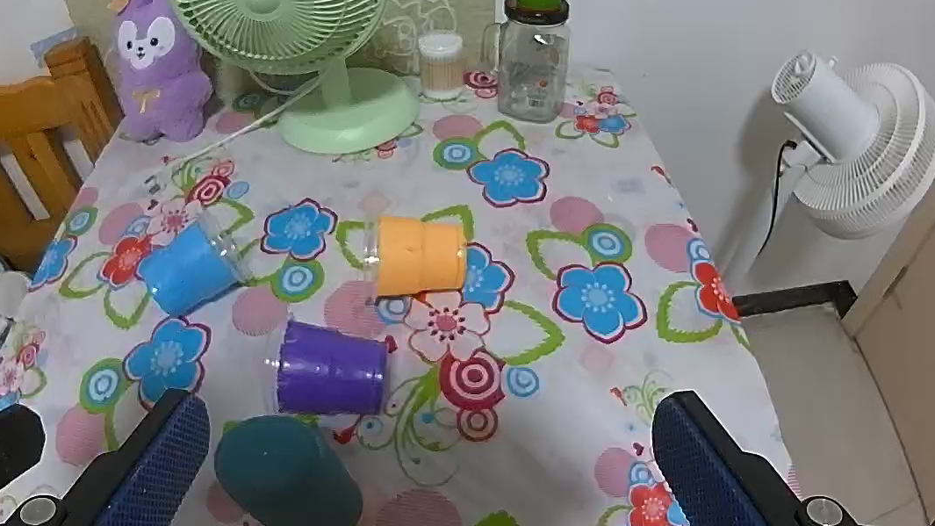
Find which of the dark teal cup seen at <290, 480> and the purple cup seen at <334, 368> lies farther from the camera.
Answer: I think the purple cup.
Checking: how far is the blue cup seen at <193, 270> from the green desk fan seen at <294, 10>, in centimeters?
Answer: Roughly 24.2 cm.
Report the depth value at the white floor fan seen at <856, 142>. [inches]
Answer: I'd estimate 22.7 in.
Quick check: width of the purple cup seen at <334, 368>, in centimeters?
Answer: 7.4 cm
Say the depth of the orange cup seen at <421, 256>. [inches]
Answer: Approximately 16.5 in.
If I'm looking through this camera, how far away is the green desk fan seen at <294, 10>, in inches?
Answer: That's 17.3 in.
